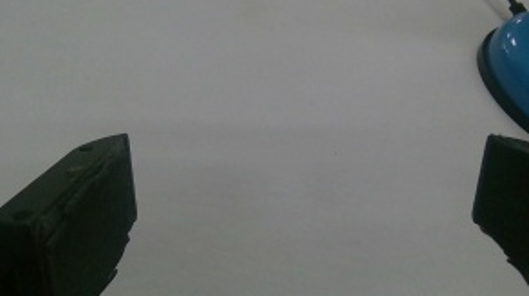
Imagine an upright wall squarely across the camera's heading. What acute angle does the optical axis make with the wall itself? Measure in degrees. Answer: 39°
